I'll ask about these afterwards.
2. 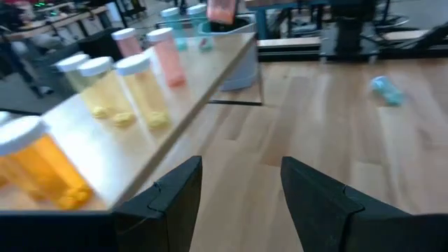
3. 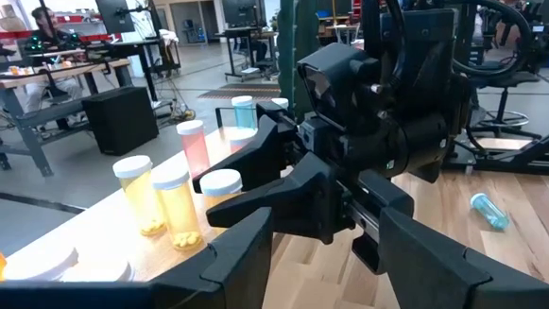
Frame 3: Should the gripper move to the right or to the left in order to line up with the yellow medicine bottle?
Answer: left
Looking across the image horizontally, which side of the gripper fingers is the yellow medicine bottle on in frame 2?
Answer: left
